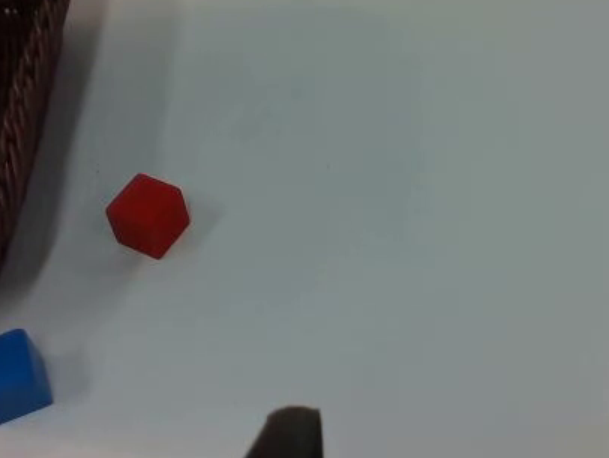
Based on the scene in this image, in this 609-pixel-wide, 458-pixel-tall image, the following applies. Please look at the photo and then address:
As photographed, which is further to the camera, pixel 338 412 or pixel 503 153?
pixel 503 153

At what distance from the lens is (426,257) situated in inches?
19.15

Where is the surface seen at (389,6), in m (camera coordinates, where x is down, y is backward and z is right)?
(-0.153, -0.627, 0.058)

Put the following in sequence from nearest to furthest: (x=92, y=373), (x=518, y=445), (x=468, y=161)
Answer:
(x=518, y=445) → (x=92, y=373) → (x=468, y=161)

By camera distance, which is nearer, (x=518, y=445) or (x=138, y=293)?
(x=518, y=445)

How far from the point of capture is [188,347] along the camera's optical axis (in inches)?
18.21

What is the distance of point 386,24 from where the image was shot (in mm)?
615

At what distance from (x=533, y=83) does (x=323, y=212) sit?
166 mm

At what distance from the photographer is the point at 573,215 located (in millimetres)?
496

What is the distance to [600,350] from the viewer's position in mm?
441

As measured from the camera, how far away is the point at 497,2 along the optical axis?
2.042 ft

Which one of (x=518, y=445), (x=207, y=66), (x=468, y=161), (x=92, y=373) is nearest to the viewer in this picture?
(x=518, y=445)

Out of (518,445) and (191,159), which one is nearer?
(518,445)

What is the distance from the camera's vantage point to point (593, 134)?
53.5cm

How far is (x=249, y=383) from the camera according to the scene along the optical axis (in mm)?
446

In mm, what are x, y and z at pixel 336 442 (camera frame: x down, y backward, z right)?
(98, -422, 15)

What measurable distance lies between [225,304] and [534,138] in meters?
0.208

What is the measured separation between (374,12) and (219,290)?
247 millimetres

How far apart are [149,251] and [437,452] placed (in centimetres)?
18.9

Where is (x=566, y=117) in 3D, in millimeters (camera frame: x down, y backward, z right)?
(-67, -546, 158)

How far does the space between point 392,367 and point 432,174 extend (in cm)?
13.0

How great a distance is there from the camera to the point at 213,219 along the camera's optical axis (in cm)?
51.5

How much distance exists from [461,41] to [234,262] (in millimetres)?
225
